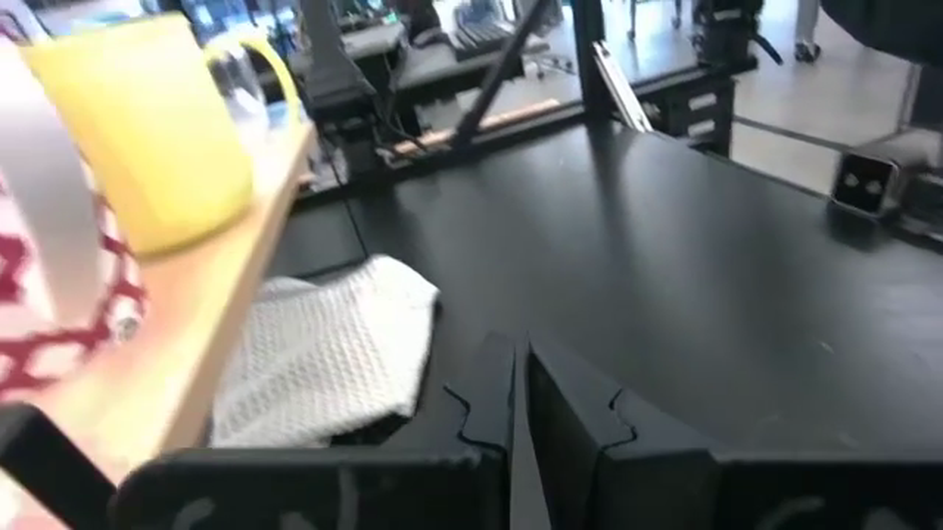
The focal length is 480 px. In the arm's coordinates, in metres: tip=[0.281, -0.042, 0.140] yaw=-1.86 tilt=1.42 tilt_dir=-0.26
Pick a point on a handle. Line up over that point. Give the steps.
Handle: pixel (257, 41)
Spot straight below the gripper: below the picture
Error right in the picture: about -0.104 m
Error up in the picture: about 0.173 m
Picture right, in the arm's axes = (cos(yaw), sin(yaw)) = (cos(-1.86), sin(-1.86)) = (-0.285, -0.958)
Picture up, in the arm's axes = (-sin(yaw), cos(yaw)) = (0.958, -0.285)
Move = error right * picture right + error up * picture up = -0.104 * (-0.285, -0.958) + 0.173 * (0.958, -0.285) = (0.195, 0.050) m
Goal = tip + move = (0.281, -0.042) + (0.195, 0.050) = (0.476, 0.008) m
Length of the move = sqrt(0.195^2 + 0.050^2) = 0.201 m
Lined up before moving (within 0.02 m)? 0.201 >= 0.02, so no
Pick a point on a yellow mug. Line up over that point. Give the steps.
Yellow mug: pixel (123, 74)
Spot straight below the gripper: below the picture
Error right in the picture: about -0.131 m
Error up in the picture: about 0.106 m
Picture right, in the arm's axes = (cos(yaw), sin(yaw)) = (cos(-1.86), sin(-1.86)) = (-0.285, -0.958)
Picture up, in the arm's axes = (-sin(yaw), cos(yaw)) = (0.958, -0.285)
Move = error right * picture right + error up * picture up = -0.131 * (-0.285, -0.958) + 0.106 * (0.958, -0.285) = (0.139, 0.095) m
Goal = tip + move = (0.281, -0.042) + (0.139, 0.095) = (0.420, 0.053) m
Length of the move = sqrt(0.139^2 + 0.095^2) = 0.168 m
Lined up before moving (within 0.02 m)? 0.168 >= 0.02, so no
